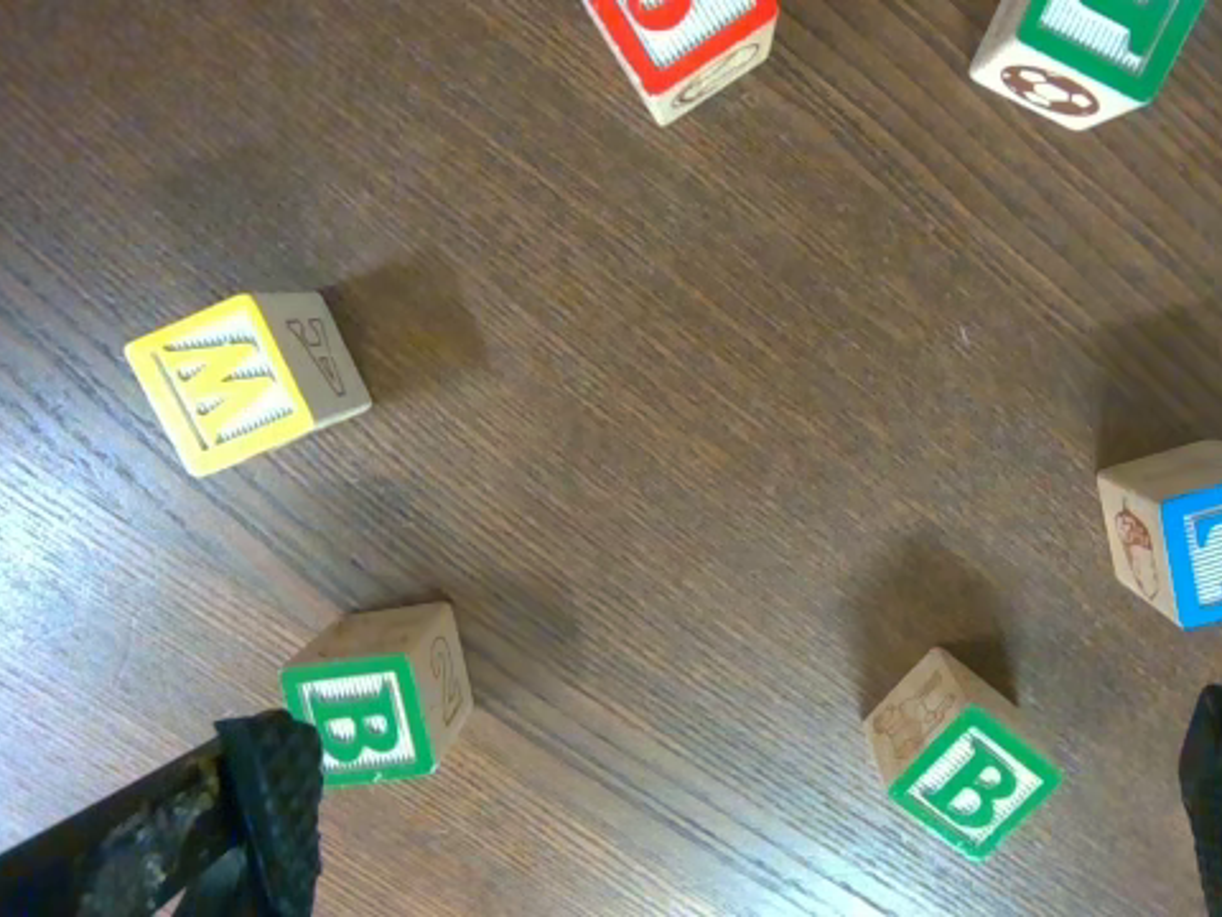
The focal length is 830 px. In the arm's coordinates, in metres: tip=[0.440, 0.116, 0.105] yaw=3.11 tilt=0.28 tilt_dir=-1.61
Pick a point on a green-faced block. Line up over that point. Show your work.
Green-faced block: at (378, 683)
Going straight down, the gripper lands at: (720, 516)
Error right in the picture ~ -0.074 m
Error up in the picture ~ -0.031 m
Picture right, in the arm's axes = (cos(yaw), sin(yaw)) = (cos(3.11), sin(3.11)) = (-1.000, 0.032)
Picture up, in the arm's axes = (-sin(yaw), cos(yaw)) = (-0.032, -1.000)
Move = error right * picture right + error up * picture up = -0.074 * (-1.000, 0.032) + (-0.031) * (-0.032, -1.000) = (0.075, 0.029) m
Goal = tip + move = (0.440, 0.116) + (0.075, 0.029) = (0.515, 0.145) m
Distance to move = sqrt(0.075**2 + 0.029**2) = 0.080 m
Lined up before the move (within 0.02 m)? 0.080 >= 0.02, so no
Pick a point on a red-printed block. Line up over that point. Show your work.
Red-printed block: at (688, 42)
Going straight down, the gripper lands at: (720, 516)
Error right in the picture ~ -0.007 m
Error up in the picture ~ 0.100 m
Picture right, in the arm's axes = (cos(yaw), sin(yaw)) = (cos(3.11), sin(3.11)) = (-1.000, 0.032)
Picture up, in the arm's axes = (-sin(yaw), cos(yaw)) = (-0.032, -1.000)
Move = error right * picture right + error up * picture up = -0.007 * (-1.000, 0.032) + 0.100 * (-0.032, -1.000) = (0.004, -0.100) m
Goal = tip + move = (0.440, 0.116) + (0.004, -0.100) = (0.444, 0.016) m
Distance to move = sqrt(0.004**2 + (-0.100)**2) = 0.100 m
Lined up before the move (within 0.02 m)? 0.100 >= 0.02, so no
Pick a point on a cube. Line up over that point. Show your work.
Cube: at (248, 373)
Going straight down, the gripper lands at: (720, 516)
Error right in the picture ~ -0.096 m
Error up in the picture ~ 0.036 m
Picture right, in the arm's axes = (cos(yaw), sin(yaw)) = (cos(3.11), sin(3.11)) = (-1.000, 0.032)
Picture up, in the arm's axes = (-sin(yaw), cos(yaw)) = (-0.032, -1.000)
Move = error right * picture right + error up * picture up = -0.096 * (-1.000, 0.032) + 0.036 * (-0.032, -1.000) = (0.095, -0.039) m
Goal = tip + move = (0.440, 0.116) + (0.095, -0.039) = (0.535, 0.077) m
Distance to move = sqrt(0.095**2 + (-0.039)**2) = 0.103 m
Lined up before the move (within 0.02 m)? 0.103 >= 0.02, so no
